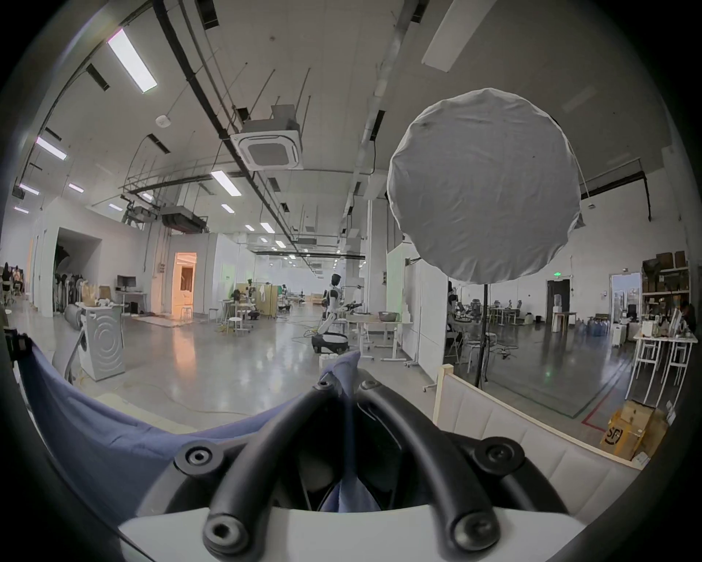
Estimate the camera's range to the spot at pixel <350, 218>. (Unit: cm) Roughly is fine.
715 cm.

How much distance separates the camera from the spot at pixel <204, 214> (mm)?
5836 mm.

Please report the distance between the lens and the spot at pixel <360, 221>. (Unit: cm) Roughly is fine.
696 cm.

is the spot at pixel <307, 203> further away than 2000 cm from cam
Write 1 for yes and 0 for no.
0

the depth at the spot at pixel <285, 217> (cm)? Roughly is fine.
741 cm.

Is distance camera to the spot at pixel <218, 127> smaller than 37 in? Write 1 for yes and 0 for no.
0

